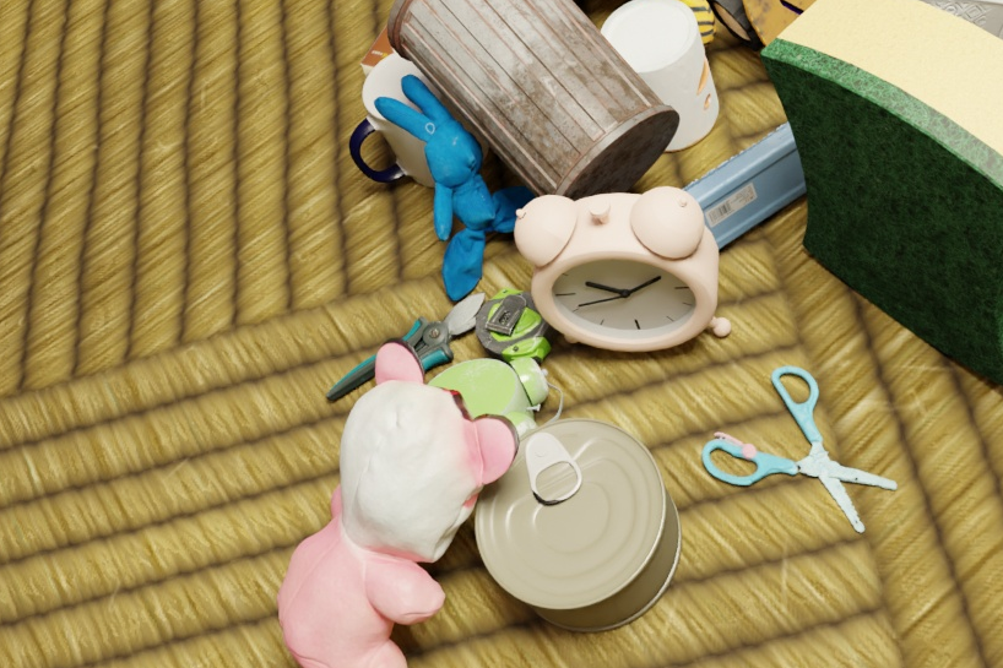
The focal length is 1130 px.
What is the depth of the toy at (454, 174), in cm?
88.9
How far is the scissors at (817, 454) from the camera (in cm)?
78.9
